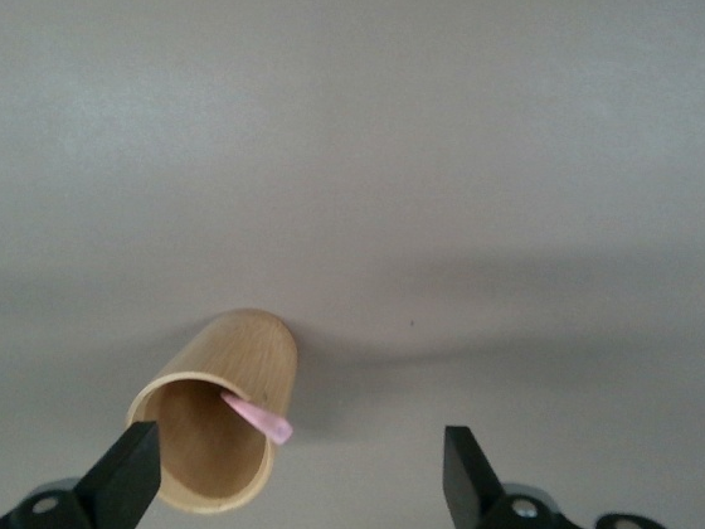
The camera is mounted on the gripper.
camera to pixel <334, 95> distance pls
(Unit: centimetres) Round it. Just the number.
35

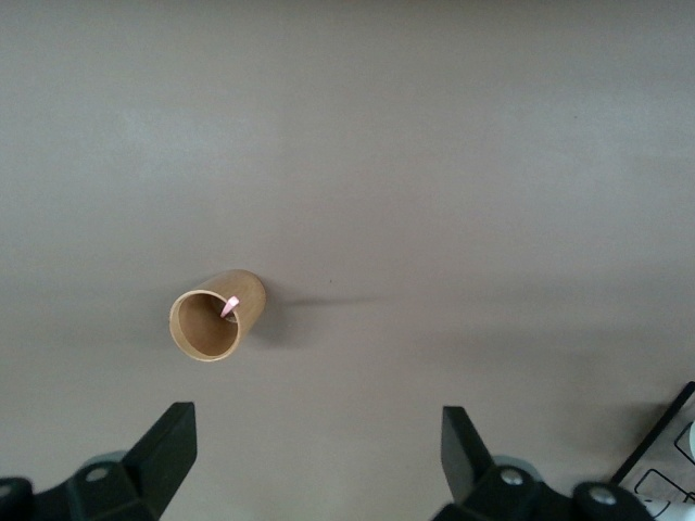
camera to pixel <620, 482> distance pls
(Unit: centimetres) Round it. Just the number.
61

